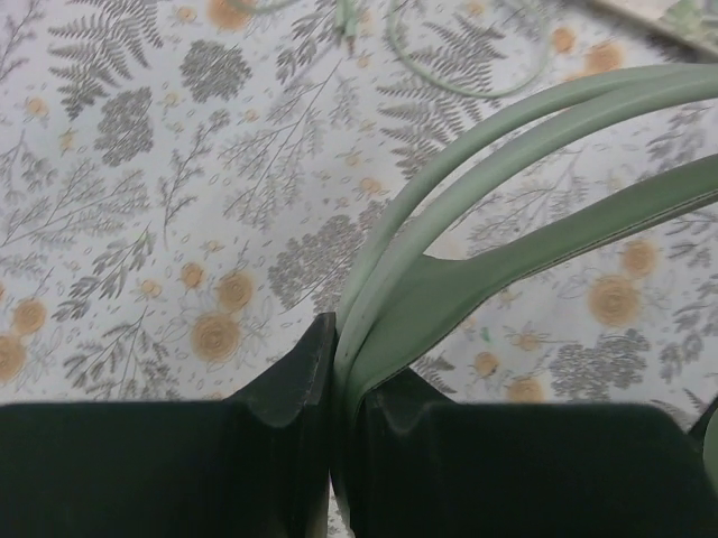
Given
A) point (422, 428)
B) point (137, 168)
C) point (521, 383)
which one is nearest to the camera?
point (422, 428)

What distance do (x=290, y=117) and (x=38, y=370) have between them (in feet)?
0.983

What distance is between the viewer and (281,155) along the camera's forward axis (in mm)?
374

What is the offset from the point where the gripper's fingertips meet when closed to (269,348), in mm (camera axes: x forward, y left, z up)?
(210, 64, -43)

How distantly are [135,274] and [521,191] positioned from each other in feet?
1.084

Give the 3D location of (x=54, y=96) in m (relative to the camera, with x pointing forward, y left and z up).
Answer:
(0.384, 0.262, 0.156)

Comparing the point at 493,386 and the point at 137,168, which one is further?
the point at 137,168

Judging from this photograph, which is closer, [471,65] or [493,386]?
[493,386]

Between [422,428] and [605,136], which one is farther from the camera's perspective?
[605,136]

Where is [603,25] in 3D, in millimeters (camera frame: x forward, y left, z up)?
(377, -219, 215)

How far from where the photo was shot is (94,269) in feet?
1.211

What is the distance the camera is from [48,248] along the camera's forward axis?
0.372 metres

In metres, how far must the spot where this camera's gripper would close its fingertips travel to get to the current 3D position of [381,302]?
0.055

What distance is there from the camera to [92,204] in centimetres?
37.4

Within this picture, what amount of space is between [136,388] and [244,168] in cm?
20.3

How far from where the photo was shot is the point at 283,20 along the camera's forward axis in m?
0.385

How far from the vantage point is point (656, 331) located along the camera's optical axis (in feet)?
1.156

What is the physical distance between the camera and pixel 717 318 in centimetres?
35.2

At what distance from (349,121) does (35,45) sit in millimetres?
291

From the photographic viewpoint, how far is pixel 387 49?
0.380 m

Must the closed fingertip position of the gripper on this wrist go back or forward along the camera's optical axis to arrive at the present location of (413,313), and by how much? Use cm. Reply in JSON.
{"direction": "back", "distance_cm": 5.4}

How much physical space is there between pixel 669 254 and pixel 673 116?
0.120 m

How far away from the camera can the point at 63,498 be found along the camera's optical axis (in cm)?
3.0

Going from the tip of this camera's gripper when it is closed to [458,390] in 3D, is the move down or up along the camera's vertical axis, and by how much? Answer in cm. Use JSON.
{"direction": "down", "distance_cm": 7.6}

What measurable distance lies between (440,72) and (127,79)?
274 mm

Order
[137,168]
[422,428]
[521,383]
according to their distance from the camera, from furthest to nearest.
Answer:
[137,168]
[521,383]
[422,428]

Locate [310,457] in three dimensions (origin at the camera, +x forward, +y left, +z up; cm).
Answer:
(7.3, 0.7, -3.1)
